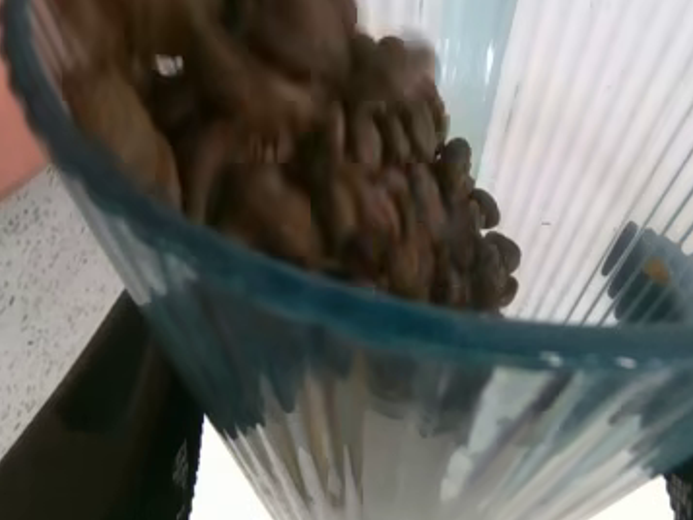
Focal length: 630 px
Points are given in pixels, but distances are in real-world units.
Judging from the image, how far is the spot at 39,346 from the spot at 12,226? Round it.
6cm.

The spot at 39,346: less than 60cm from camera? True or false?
True.

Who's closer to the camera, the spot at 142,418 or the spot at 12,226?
The spot at 142,418.

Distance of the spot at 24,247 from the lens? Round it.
23cm.

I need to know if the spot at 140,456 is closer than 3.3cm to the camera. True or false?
False.

